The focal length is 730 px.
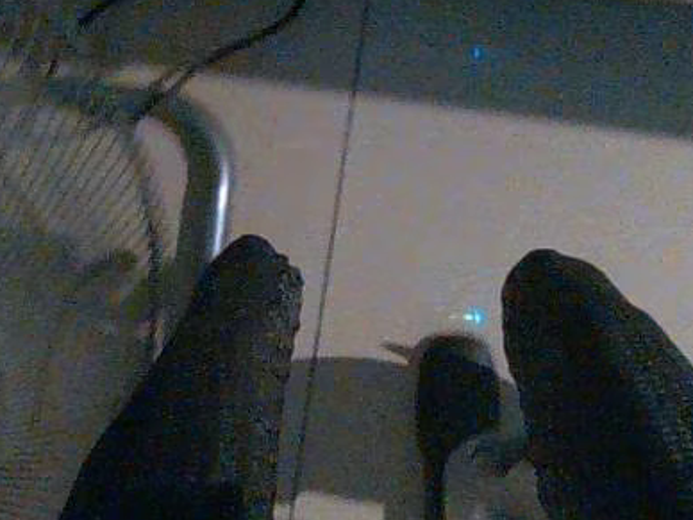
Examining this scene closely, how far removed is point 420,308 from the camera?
62.0 centimetres

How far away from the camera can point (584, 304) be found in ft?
0.27

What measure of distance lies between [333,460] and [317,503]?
39 mm

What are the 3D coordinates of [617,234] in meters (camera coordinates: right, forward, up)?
(0.231, 0.618, 0.021)

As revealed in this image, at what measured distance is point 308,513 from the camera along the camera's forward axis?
2.020ft

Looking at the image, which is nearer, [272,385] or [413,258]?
[272,385]

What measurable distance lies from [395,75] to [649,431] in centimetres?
57.9

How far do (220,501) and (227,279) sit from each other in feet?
0.11

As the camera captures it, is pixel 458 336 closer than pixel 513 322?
No

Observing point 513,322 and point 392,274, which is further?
point 392,274

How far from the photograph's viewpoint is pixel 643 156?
61.6 centimetres

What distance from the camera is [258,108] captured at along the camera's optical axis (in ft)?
2.03

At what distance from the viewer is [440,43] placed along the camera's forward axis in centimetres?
61.6

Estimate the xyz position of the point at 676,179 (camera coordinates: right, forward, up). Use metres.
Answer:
(0.282, 0.616, 0.069)

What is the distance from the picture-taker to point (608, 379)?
73 millimetres

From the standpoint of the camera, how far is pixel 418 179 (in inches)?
24.44

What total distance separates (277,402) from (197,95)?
0.56 metres

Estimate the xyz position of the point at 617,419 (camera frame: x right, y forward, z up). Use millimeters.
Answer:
(26, 69, -15)

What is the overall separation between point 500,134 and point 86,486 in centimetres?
58.9

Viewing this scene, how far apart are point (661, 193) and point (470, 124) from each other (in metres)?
0.17

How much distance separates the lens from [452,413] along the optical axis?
1.847 ft
